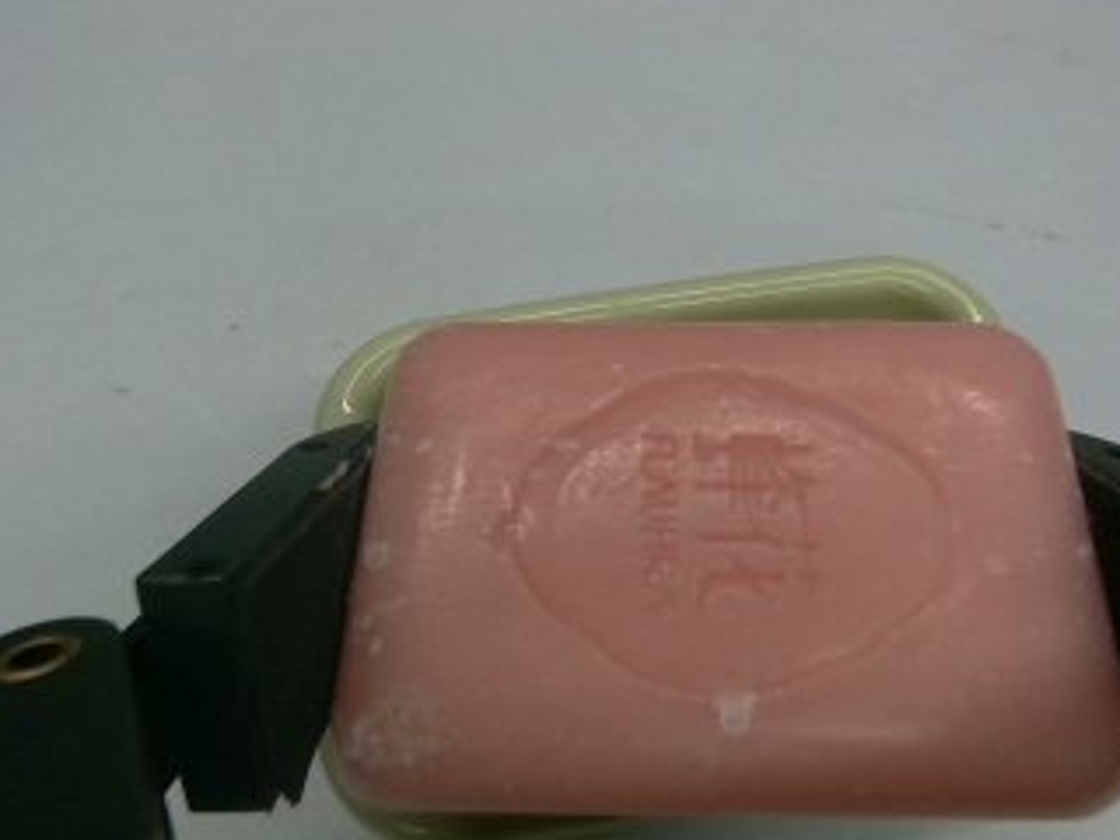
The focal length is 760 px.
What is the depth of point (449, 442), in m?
0.080
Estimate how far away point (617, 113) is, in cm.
20.4
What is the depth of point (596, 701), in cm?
6.9
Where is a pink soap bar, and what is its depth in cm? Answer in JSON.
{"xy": [726, 603], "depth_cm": 7.2}
